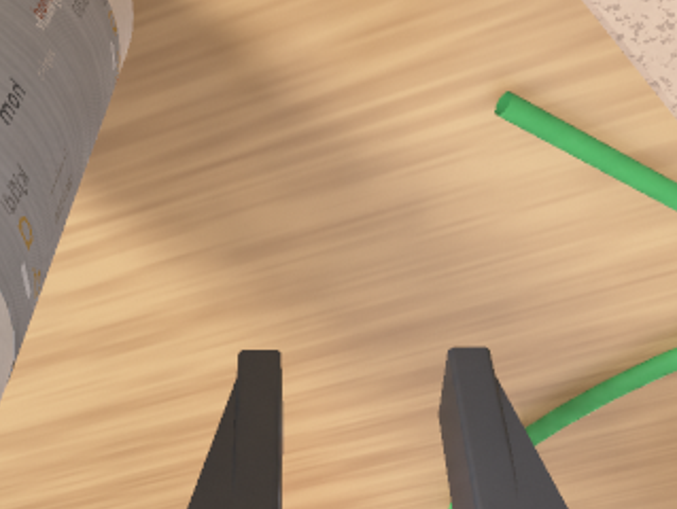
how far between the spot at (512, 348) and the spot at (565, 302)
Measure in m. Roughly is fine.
I'd say 0.02 metres.
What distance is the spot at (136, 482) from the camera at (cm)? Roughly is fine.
About 26 centimetres from the camera.
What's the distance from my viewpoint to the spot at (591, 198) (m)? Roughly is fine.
Its depth is about 0.20 metres.
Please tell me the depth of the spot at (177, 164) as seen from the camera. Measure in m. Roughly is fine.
Somewhere near 0.19 metres.
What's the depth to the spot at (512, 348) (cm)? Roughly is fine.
The camera is 23 centimetres from the spot at (512, 348).
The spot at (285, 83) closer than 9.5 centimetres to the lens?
No
